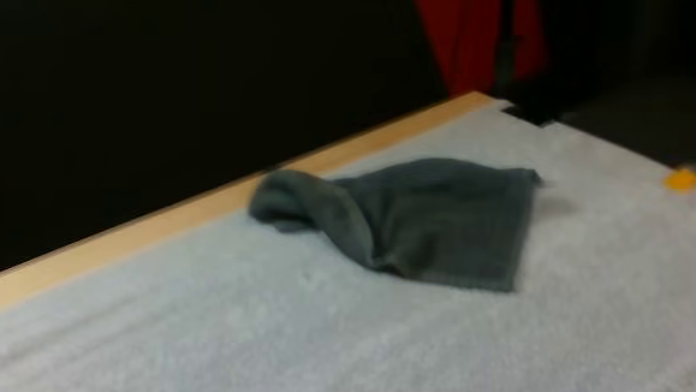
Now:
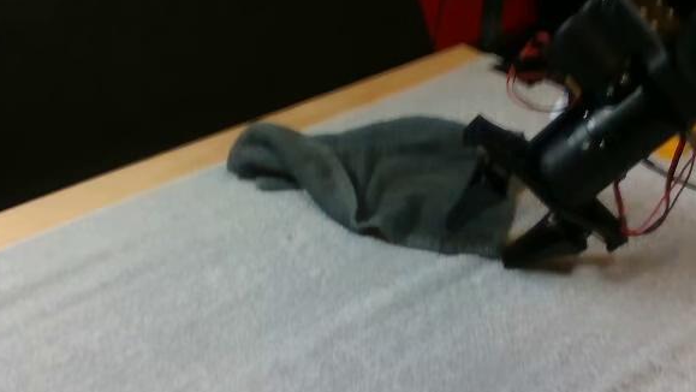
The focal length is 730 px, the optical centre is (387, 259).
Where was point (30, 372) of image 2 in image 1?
out of view
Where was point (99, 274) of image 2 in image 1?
[125, 318]
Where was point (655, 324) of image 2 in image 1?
[671, 351]
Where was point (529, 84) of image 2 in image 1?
[538, 126]
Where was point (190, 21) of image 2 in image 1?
[212, 77]
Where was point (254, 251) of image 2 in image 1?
[273, 292]
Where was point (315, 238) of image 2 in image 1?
[333, 277]
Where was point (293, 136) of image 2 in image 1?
[312, 181]
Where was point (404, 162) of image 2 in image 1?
[418, 202]
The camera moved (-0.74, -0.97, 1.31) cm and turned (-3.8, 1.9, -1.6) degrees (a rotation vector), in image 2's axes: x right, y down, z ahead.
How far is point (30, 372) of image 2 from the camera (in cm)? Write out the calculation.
In image 1: out of view, so can't triangulate
Depth by eye ≈ 50.9 cm
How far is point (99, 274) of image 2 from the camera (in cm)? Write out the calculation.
In image 1: (125, 318)
Lens distortion: small
With the camera's turn undone = (125, 318) rotated by (3.8, -1.9, 1.6) degrees = (97, 262)
Shift in y = 262 - 274 = -12 px
Pixels from centre = 262 - 259 = 3 px
Depth = (focal length · move down - pixels from centre · move ahead) / shift = (730 · (-0.97) - 3 · 1.31) / (-12) = (-708.1 - 3.93) / (-12) = -712.03 / (-12) = 59.3 cm
